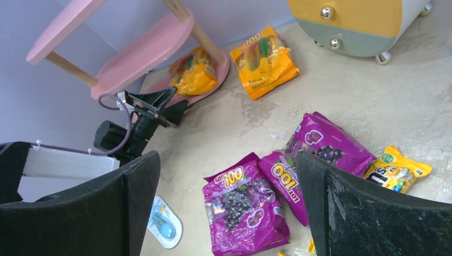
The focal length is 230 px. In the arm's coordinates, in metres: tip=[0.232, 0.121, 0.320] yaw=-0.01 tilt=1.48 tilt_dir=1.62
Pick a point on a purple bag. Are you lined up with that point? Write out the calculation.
Purple bag: at (245, 214)
Spot straight below the gripper: (332, 228)
Gap right in the image ~ -0.135 m
Gap up in the image ~ 0.030 m
Image right, in the arm's axes = (cos(yaw), sin(yaw)) = (cos(-0.01), sin(-0.01)) = (1.000, -0.010)
Image up, in the arm's axes = (-sin(yaw), cos(yaw)) = (0.010, 1.000)
Move = gap right * image right + gap up * image up = -0.135 * (1.000, -0.010) + 0.030 * (0.010, 1.000) = (-0.135, 0.031) m
Goal = tip + move = (0.232, 0.121) + (-0.135, 0.031) = (0.097, 0.152) m
Length of the move = sqrt((-0.135)**2 + 0.031**2) = 0.139 m
Lined up (within 0.02 m)? 0.139 >= 0.02, so no
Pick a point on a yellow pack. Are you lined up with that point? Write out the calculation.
Yellow pack: at (266, 68)
Spot straight below the gripper: (332, 228)
Gap right in the image ~ -0.057 m
Gap up in the image ~ 0.348 m
Image right, in the arm's axes = (cos(yaw), sin(yaw)) = (cos(-0.01), sin(-0.01)) = (1.000, -0.010)
Image up, in the arm's axes = (-sin(yaw), cos(yaw)) = (0.010, 1.000)
Move = gap right * image right + gap up * image up = -0.057 * (1.000, -0.010) + 0.348 * (0.010, 1.000) = (-0.054, 0.349) m
Goal = tip + move = (0.232, 0.121) + (-0.054, 0.349) = (0.178, 0.470) m
Length of the move = sqrt((-0.054)**2 + 0.349**2) = 0.353 m
Lined up (within 0.02 m)? 0.353 >= 0.02, so no
